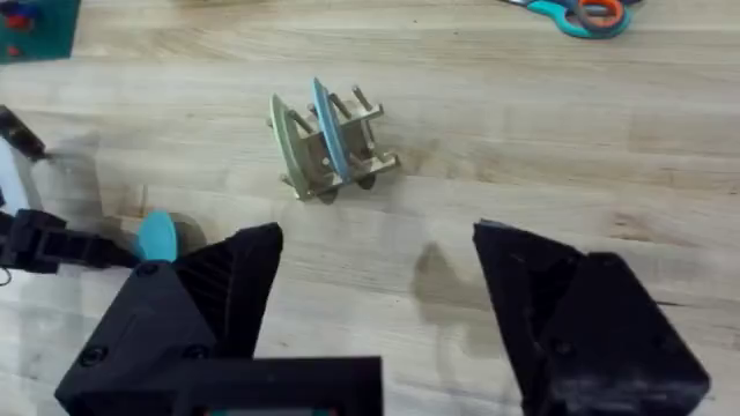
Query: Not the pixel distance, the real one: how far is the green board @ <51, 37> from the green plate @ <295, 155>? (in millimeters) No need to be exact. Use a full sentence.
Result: Going straight from the green board @ <51, 37> to the green plate @ <295, 155> covers 525mm.
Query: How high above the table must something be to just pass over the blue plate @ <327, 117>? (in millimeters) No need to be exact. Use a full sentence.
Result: Measured up from the table, the highest point of the blue plate @ <327, 117> is at 115mm.
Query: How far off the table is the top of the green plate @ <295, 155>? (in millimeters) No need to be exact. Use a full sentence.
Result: The top of the green plate @ <295, 155> is 119mm above the table.
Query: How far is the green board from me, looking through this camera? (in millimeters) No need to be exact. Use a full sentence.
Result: Seen from the camera, the green board lies at a depth of 655mm.
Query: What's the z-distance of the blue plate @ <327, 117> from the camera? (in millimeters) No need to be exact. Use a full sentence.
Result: The camera sees the blue plate @ <327, 117> at a depth of 400mm.
